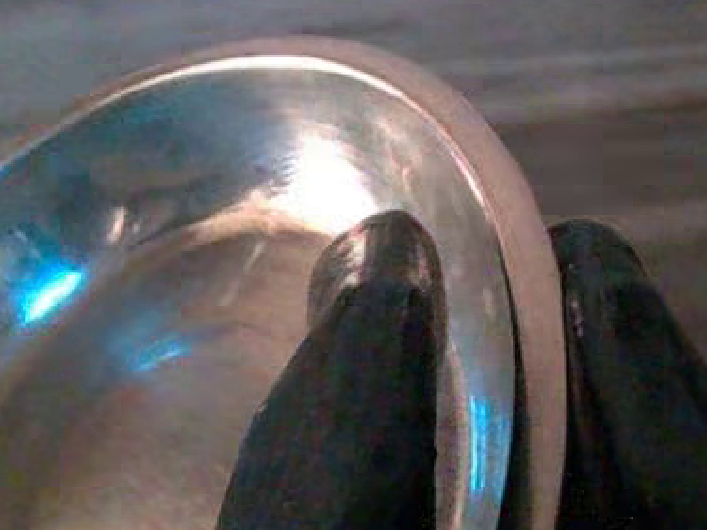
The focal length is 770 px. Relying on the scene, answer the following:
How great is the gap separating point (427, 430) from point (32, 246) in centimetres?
13.1

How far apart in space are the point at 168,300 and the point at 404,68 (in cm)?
7.3

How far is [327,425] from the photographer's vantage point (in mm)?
66

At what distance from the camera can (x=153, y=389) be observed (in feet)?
0.51

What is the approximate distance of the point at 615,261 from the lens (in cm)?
8.1

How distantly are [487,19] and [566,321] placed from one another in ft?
0.55

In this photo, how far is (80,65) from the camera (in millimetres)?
241

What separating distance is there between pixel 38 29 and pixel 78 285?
0.14 metres

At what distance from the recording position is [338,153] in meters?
0.15

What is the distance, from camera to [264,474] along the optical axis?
6.5cm

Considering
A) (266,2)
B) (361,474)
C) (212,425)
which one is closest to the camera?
(361,474)

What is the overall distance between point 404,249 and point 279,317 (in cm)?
7.1

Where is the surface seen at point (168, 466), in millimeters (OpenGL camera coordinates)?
(-32, -36, -143)

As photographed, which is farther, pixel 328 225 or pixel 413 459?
pixel 328 225

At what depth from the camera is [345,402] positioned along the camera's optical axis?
0.221 feet

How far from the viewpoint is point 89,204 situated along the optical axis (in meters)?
0.17

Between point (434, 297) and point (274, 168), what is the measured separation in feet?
0.28

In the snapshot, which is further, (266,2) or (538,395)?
(266,2)

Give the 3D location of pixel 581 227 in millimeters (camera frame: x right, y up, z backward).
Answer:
(27, 5, -90)

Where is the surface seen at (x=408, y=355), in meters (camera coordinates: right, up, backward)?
(0.005, -0.008, -0.073)

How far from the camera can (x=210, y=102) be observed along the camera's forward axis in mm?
157

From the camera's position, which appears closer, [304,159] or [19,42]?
[304,159]

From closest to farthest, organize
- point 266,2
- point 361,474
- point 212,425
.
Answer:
point 361,474
point 212,425
point 266,2
